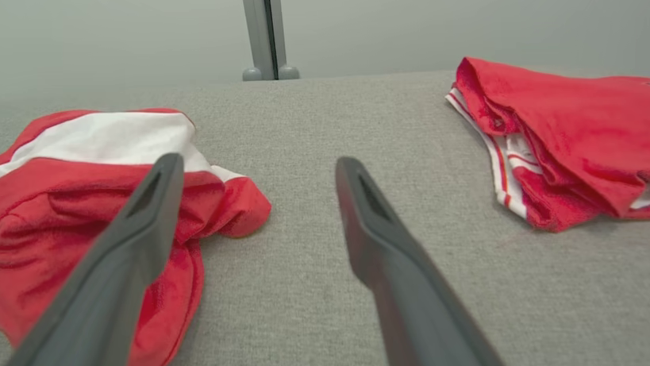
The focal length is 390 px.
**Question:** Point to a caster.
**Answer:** I can't find the caster in this picture.

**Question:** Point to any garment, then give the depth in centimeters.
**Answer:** 60,181, 16.2cm

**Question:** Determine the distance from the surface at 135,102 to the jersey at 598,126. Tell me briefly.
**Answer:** ~42.7cm

